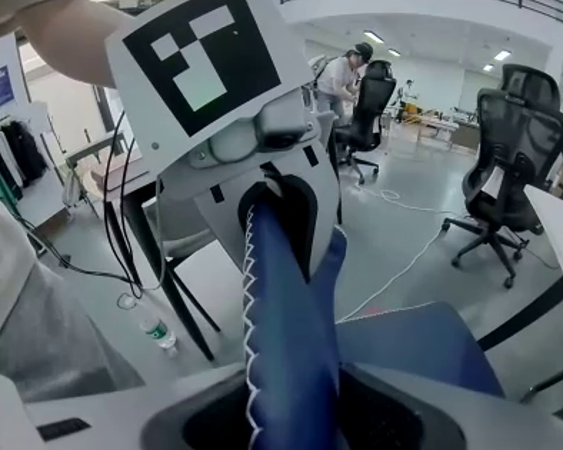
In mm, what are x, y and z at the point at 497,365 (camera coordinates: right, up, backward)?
(1014, -628, -578)

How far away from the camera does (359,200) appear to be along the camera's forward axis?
180.1 centimetres

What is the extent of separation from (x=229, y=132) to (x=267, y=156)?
0.03 m

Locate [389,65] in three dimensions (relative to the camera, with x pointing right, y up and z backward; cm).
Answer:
(87.5, 142.3, -155.0)

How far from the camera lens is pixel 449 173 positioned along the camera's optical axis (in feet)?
7.76

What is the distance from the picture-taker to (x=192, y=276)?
122.3 centimetres

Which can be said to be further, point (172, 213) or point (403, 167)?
point (403, 167)

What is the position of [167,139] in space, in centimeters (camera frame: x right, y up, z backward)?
(-5.5, 4.3, -10.0)

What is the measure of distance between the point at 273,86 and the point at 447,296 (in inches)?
50.26

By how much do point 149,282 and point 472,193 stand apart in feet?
6.57

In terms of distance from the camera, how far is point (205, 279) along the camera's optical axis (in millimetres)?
1194

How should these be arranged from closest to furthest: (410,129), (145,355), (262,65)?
(262,65)
(145,355)
(410,129)

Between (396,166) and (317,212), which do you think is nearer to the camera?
(317,212)

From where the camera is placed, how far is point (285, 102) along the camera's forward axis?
11.2 cm

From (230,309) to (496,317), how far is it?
1417mm

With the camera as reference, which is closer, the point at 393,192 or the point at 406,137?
the point at 393,192

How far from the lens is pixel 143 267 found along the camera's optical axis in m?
1.35

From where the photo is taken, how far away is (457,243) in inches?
48.73

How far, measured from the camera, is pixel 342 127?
2.05 m

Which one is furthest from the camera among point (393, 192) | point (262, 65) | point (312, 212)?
point (393, 192)

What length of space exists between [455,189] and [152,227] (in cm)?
269.6

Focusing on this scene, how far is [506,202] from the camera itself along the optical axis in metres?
0.78

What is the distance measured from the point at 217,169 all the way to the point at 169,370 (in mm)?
1037
